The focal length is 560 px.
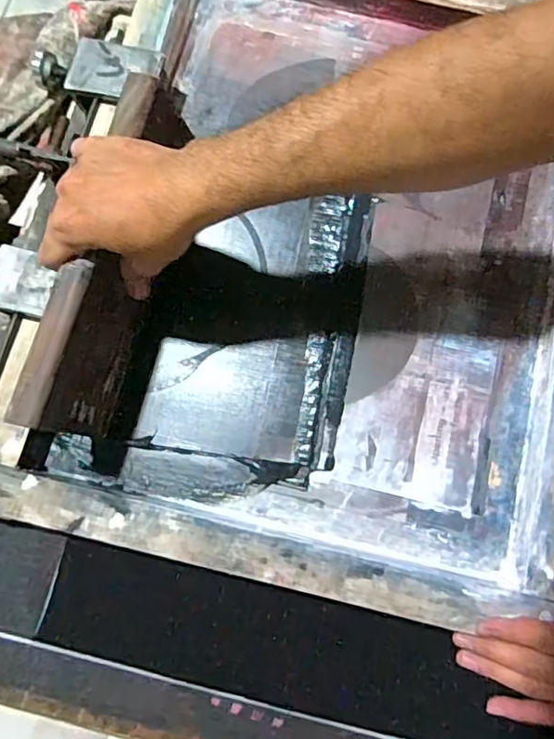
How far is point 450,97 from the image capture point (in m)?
0.264

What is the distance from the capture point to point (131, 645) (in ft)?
1.571

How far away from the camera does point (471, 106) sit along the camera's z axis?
10.37 inches

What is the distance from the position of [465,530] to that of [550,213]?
30.0 cm

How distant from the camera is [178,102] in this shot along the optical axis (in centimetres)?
54.4

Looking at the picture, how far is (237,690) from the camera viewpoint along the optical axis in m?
0.466

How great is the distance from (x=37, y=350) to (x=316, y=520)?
0.820 ft

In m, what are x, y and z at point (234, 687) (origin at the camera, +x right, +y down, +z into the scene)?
(-0.030, 0.249, 0.466)

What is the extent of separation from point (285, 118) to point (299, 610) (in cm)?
40.1

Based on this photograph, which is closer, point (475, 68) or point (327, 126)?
point (475, 68)

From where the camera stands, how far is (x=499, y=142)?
27.8 centimetres

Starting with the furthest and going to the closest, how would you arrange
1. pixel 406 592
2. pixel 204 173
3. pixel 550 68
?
pixel 406 592
pixel 204 173
pixel 550 68

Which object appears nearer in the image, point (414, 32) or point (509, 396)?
point (509, 396)

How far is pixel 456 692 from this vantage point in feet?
1.510

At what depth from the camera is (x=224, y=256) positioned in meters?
0.505

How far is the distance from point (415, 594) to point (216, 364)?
9.65 inches

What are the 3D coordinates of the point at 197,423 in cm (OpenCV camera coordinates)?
(-6.5, 4.4, 49.2)

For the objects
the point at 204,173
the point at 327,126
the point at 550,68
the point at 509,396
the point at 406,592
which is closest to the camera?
the point at 550,68

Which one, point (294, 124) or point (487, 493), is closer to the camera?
point (294, 124)

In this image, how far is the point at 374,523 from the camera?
1.534 feet

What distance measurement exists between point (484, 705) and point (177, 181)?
1.493 feet

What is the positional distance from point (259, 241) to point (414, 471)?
0.245m

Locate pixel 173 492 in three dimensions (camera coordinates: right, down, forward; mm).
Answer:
(-83, 99, 483)
